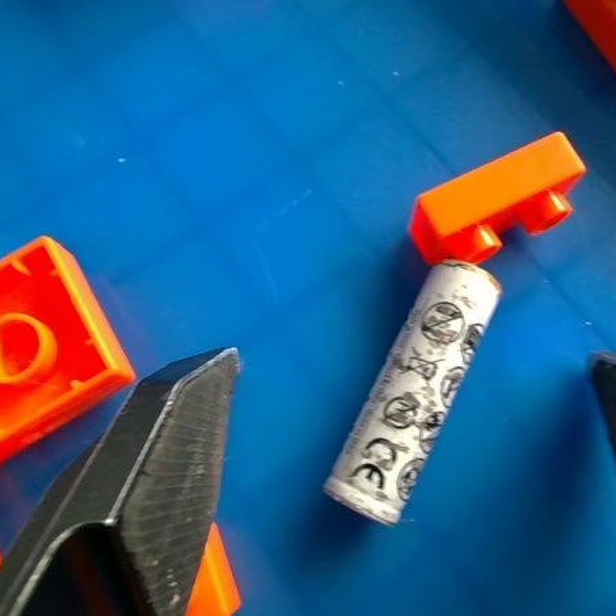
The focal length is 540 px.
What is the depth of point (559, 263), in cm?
11.5
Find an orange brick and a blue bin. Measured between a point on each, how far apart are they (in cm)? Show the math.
Orange brick: at (497, 198), depth ~ 10.2 cm
Blue bin: at (244, 163), depth ~ 12.7 cm
Offset across the image ~ 5.4 cm
Depth offset = 12.7 - 10.2 = 2.5 cm
Total distance = sqrt(offset across the image**2 + depth offset**2) = sqrt(5.4**2 + 2.5**2) = 6.0 cm
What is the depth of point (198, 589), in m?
0.089
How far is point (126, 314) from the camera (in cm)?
11.8
